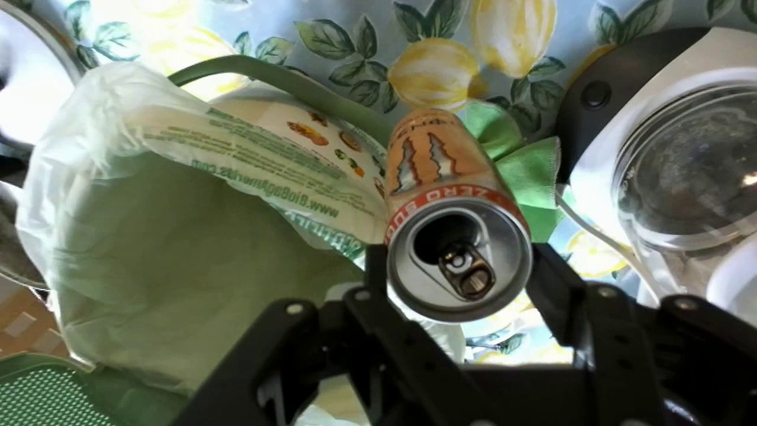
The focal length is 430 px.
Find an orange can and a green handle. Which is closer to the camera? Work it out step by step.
Orange can: at (452, 207), depth ~ 15.6 cm
Green handle: at (310, 89), depth ~ 32.6 cm
Comparison: 15.6 < 32.6
Answer: orange can
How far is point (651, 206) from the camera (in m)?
0.360
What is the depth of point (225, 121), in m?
0.235
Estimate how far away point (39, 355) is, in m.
0.285
